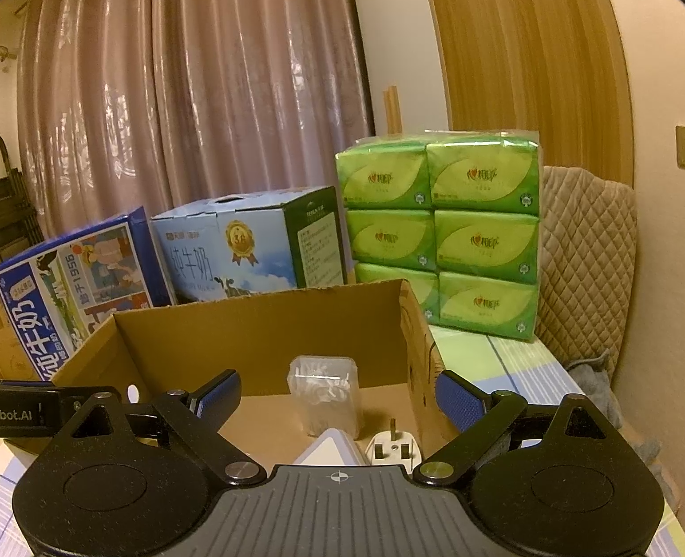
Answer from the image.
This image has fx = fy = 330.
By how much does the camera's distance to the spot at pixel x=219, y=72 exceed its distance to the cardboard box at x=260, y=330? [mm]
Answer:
~815 mm
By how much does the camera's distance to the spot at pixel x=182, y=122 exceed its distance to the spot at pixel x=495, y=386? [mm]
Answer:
~816 mm
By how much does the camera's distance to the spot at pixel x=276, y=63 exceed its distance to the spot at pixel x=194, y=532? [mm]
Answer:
~1066 mm
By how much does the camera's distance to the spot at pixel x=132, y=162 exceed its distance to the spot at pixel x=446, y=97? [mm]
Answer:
~723 mm
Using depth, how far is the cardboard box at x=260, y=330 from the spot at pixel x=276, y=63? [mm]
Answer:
~1210 mm
